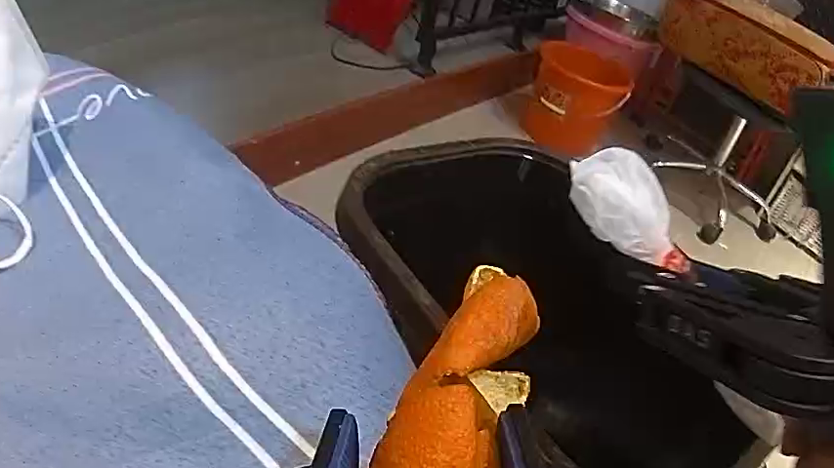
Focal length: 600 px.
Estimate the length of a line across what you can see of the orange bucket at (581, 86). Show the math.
True size ~ 24.8 cm
Edges: (532, 88), (617, 111)
Size in the image = sqrt((617 - 532)**2 + (111 - 88)**2) = 88 px
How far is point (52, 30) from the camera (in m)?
1.353
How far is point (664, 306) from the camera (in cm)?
18.8
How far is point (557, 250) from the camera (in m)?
0.463
